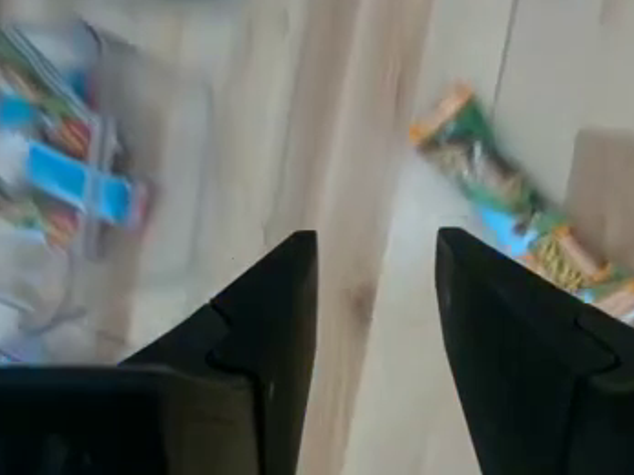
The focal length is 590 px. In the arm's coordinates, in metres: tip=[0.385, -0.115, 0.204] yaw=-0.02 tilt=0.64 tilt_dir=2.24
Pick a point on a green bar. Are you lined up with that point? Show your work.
Green bar: pixel (528, 203)
Where the gripper would land if lowered straight down: (524, 242)
Gap right in the image: about 0.005 m
Gap up in the image: about 0.019 m
Image right, in the arm's axes = (cos(yaw), sin(yaw)) = (cos(-0.02), sin(-0.02)) = (1.000, -0.020)
Image up, in the arm's axes = (-sin(yaw), cos(yaw)) = (0.020, 1.000)
Move = gap right * image right + gap up * image up = 0.005 * (1.000, -0.020) + 0.019 * (0.020, 1.000) = (0.005, 0.019) m
Goal = tip + move = (0.385, -0.115) + (0.005, 0.019) = (0.390, -0.096) m
Distance to move = sqrt(0.005^2 + 0.019^2) = 0.01965 m
Lined up (within 0.02 m)? 0.01965 < 0.02, so yes
